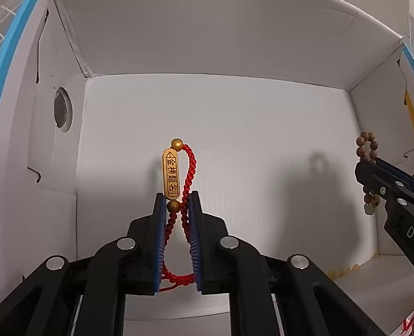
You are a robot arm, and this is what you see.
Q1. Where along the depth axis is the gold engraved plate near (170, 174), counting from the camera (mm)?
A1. 123

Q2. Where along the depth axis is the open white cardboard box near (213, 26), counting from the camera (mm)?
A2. 149

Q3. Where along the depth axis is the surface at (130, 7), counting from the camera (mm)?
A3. 119

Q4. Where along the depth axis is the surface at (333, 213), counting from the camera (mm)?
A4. 208

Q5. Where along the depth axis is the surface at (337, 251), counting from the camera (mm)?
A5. 200

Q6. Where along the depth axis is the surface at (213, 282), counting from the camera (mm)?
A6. 65

